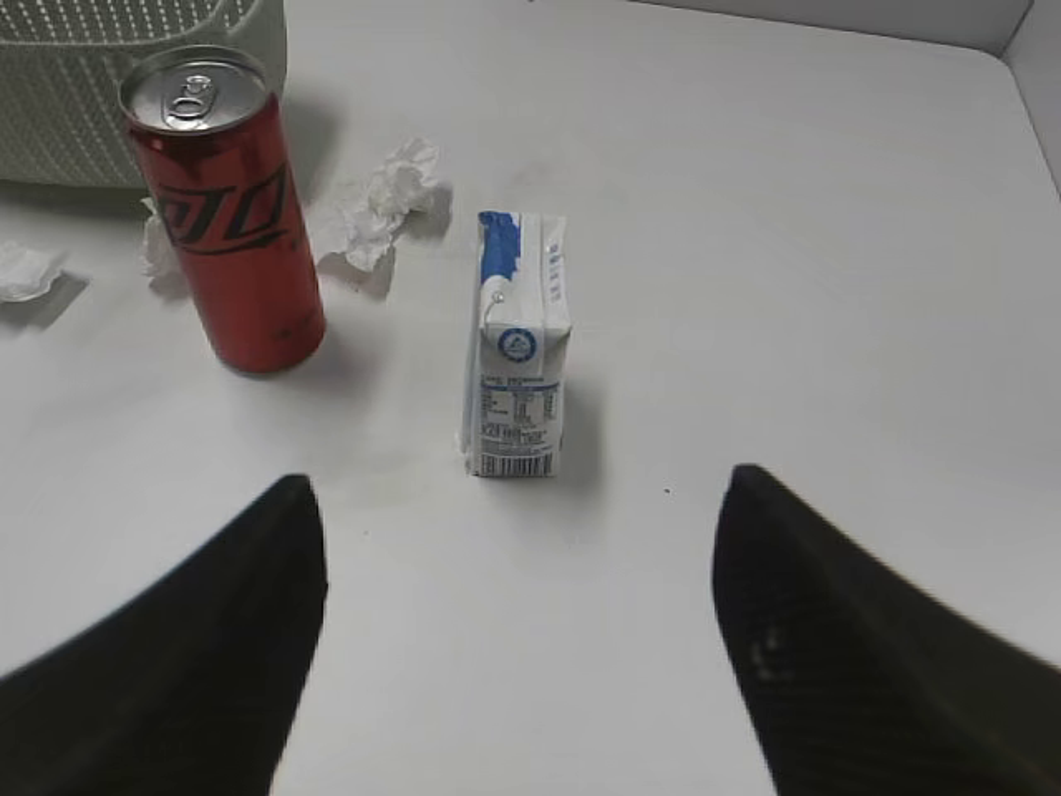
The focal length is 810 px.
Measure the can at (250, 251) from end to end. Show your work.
Physical span ≈ 14.2 cm
Edges: (177, 48), (292, 364)
Span in the image = sqrt((292 - 177)^2 + (364 - 48)^2) = 336 px
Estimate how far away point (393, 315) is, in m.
0.413
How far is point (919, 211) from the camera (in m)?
0.487
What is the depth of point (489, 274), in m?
0.295
